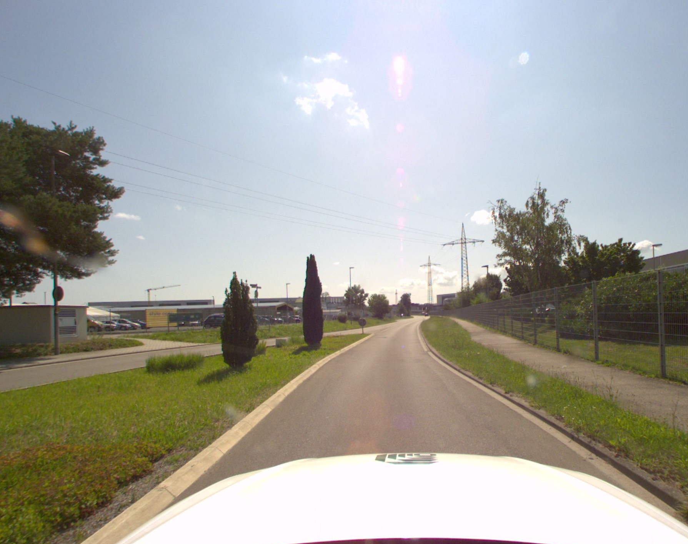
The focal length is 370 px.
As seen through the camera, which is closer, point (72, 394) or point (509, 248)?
point (72, 394)

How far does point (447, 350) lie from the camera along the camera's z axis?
42.2ft

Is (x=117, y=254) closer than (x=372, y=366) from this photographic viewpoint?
No

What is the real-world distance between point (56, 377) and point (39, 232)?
6.99 metres

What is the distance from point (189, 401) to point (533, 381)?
6.24 metres

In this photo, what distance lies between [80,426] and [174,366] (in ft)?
19.9

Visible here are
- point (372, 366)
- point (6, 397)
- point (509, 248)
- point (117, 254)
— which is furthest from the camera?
point (509, 248)

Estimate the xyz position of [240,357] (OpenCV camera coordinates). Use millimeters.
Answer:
(-2752, 2335, 10622)

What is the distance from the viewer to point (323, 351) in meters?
15.3

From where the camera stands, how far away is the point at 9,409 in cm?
679

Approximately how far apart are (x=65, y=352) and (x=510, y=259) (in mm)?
25311

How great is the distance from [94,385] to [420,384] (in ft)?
23.6

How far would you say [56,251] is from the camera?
17609mm

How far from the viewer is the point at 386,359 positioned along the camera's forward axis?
12.6 m

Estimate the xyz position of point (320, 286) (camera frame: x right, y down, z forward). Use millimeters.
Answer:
(-922, 683, 17851)

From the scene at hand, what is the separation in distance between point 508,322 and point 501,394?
14535mm

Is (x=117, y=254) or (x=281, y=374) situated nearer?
(x=281, y=374)

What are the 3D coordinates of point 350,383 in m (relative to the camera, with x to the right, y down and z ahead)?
(0.19, 2.47, 8.24)

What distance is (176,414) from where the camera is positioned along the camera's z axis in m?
5.72

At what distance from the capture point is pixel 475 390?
6.75m

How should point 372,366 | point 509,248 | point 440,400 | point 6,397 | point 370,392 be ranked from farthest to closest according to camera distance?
1. point 509,248
2. point 372,366
3. point 6,397
4. point 370,392
5. point 440,400

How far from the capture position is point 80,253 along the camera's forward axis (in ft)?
57.8

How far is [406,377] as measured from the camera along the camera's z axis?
28.6 ft
